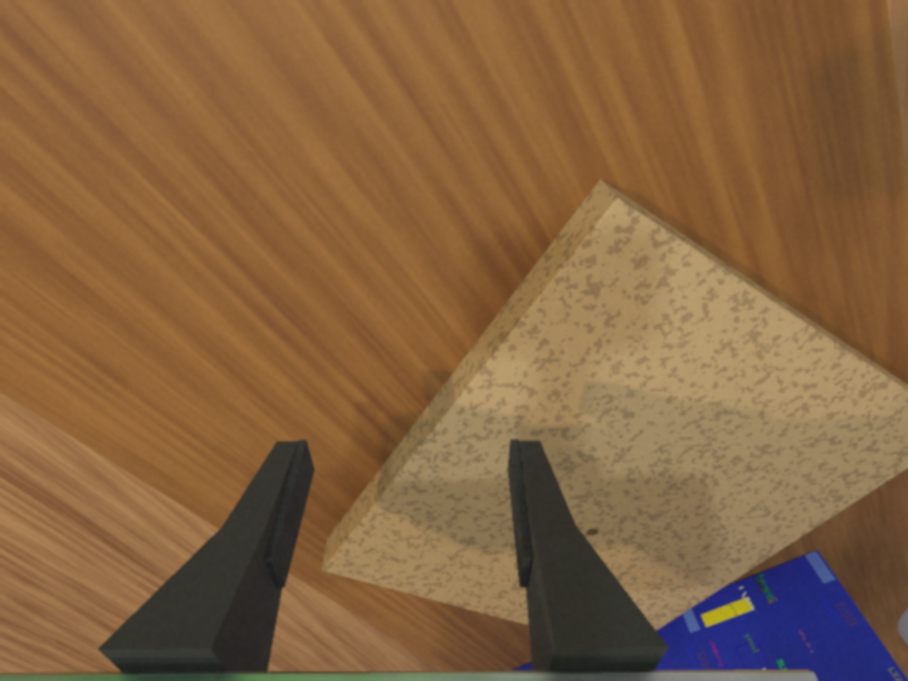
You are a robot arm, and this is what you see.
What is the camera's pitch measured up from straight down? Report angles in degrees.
35°.

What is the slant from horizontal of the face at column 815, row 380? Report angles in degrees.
0°.

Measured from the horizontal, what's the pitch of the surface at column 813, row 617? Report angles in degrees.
90°.

